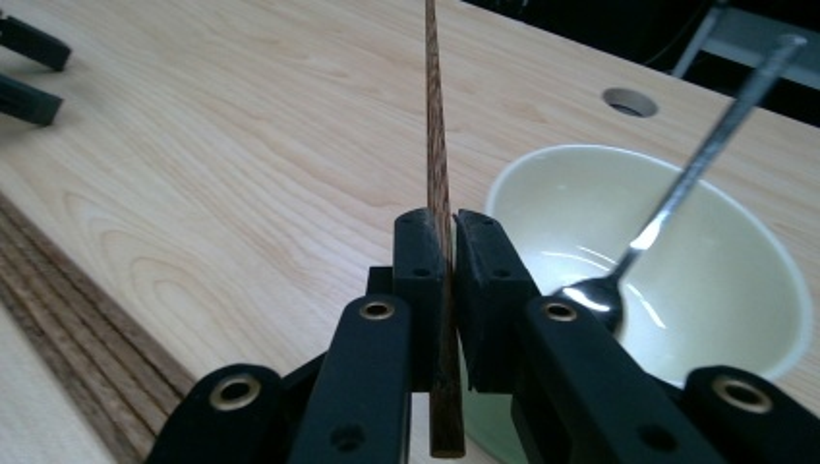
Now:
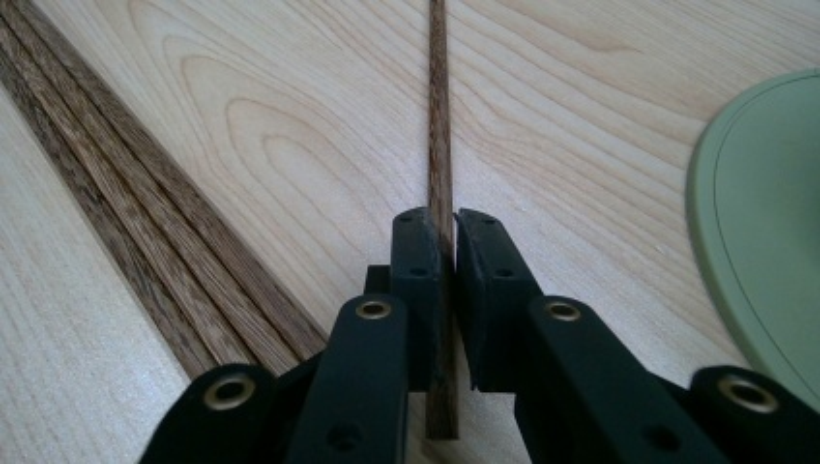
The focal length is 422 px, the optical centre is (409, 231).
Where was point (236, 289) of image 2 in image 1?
[130, 377]
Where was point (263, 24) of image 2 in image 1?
[160, 205]
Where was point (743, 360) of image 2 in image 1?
hidden
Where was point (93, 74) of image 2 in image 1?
[38, 250]
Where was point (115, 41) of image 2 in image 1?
[54, 225]
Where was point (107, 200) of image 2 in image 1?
[46, 333]
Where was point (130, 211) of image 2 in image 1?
[62, 338]
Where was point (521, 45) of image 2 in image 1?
[327, 206]
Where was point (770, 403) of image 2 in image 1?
on the gripper
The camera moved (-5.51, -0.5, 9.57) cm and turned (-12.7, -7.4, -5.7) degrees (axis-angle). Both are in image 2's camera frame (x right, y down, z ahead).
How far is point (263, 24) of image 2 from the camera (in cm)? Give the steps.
In image 1: (160, 205)
Lens distortion: small
Without the rotation = (160, 205) rotated by (12.7, 7.4, 5.7) degrees = (228, 91)
Parallax in y = 91 - 24 = 67 px
Pixels from centre = 91 - 231 = -140 px
Depth = (focal length * move down - pixels from centre * move ahead) / parallax = (422 * (-0.5) - (-140) * 9.57) / 67 = (-211 - (-1339.8)) / 67 = 1128.8 / 67 = 16.8 cm
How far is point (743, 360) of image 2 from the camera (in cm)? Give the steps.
In image 1: hidden, so can't triangulate
Depth: about 10.4 cm
